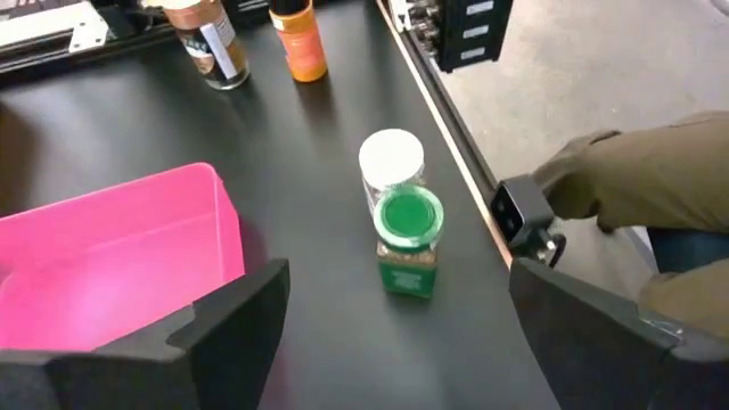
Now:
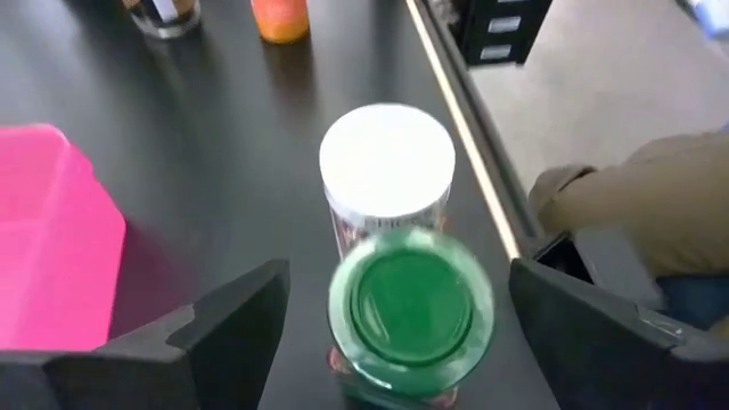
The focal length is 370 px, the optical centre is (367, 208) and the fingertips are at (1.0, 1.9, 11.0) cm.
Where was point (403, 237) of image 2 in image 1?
[402, 189]
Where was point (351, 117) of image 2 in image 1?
[373, 139]
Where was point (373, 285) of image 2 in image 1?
[392, 208]
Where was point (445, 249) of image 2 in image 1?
[423, 193]
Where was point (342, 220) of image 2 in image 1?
[373, 188]
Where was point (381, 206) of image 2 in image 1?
[391, 178]
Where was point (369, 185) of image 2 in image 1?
[384, 170]
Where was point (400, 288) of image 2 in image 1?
[404, 208]
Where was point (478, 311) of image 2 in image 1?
[437, 215]
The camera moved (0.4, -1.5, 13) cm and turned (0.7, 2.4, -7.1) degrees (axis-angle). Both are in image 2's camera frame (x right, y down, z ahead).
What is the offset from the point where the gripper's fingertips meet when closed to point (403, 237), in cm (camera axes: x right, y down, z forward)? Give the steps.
In image 1: (402, 189)
Lens distortion: small
Corrected for the turn = (402, 189) rotated by (-0.7, -2.4, 7.1) degrees = (388, 197)
Disparity in y = 197 - 237 = -40 px
Pixels from centre = 197 - 208 = -11 px
Depth = (focal length * move down - pixels from centre * move ahead) / disparity = (370 * (-1.5) - (-11) * 13) / (-40) = (-555 - (-143)) / (-40) = -412 / (-40) = 10.3 cm
Right of the camera = (x - centre x) * depth / focal length = (403 - 367) * 10.3 / 370 = 1.0 cm
Down from the camera = (y - centre y) * depth / focal length = (237 - 208) * 10.3 / 370 = 0.8 cm
From the fingertips = (right, down, depth) - fingertips = (1.0, 0.8, 10.3) - (1.0, 1.9, 11.0) = (0.0, -1.1, -0.7) cm
Between the fingers? maybe
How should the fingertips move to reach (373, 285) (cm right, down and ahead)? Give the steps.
In image 1: (392, 208)
Lens distortion: small
Corrected for the turn = (392, 208) rotated by (-0.7, -2.4, 7.1) degrees = (376, 215)
Disparity in y = 215 - 285 = -70 px
Pixels from centre = 215 - 208 = 7 px
Depth = (focal length * move down - pixels from centre * move ahead) / disparity = (370 * (-1.5) - 7 * 13) / (-70) = (-555 - 91) / (-70) = -646 / (-70) = 9.2 cm
Right of the camera = (x - centre x) * depth / focal length = (373 - 367) * 9.2 / 370 = 0.1 cm
Down from the camera = (y - centre y) * depth / focal length = (285 - 208) * 9.2 / 370 = 1.9 cm
From the fingertips = (right, down, depth) - fingertips = (0.1, 1.9, 9.2) - (1.0, 1.9, 11.0) = (-0.9, 0.0, -1.8) cm
Between the fingers? yes
